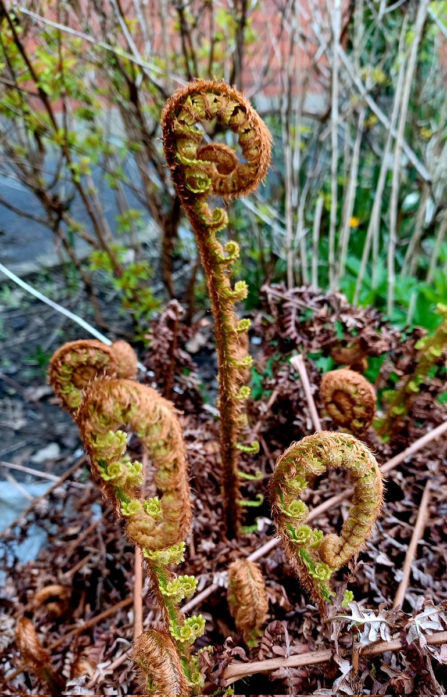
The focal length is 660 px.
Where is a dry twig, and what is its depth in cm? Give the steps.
Location: (414, 546)
Endpoints: (397, 606), (429, 480)
Size in pixels = √((429 - 397)² + (606 - 480)²) = 130 px
Actual size ≈ 7.4 cm
Distance = focal length · actual size / size in pixels = 660 · 7.4 / 130 = 37.6 cm
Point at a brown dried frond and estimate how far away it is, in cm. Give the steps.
Location: (247, 599)
Endpoints: (243, 559), (252, 645)
Size in pixels = √((252 - 243)² + (645 - 559)²) = 86 px
Actual size ≈ 4.2 cm
Distance = focal length · actual size / size in pixels = 660 · 4.2 / 86 = 32.2 cm
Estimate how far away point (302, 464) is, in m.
0.27
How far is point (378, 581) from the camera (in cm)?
36.8
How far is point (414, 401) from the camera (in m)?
0.43
